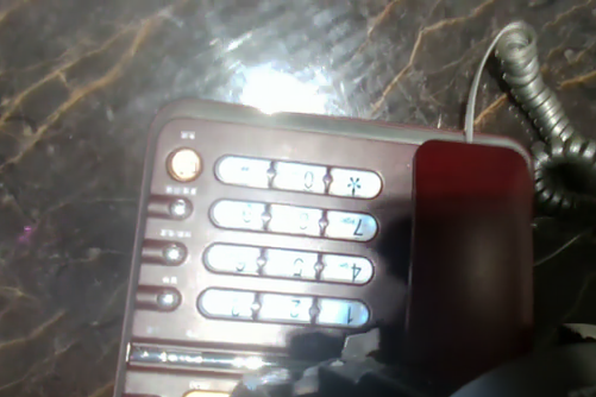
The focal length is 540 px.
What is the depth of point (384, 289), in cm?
22.8
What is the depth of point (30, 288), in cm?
25.4
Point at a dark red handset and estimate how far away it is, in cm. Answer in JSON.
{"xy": [470, 297], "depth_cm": 21.3}
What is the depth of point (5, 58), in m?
0.242
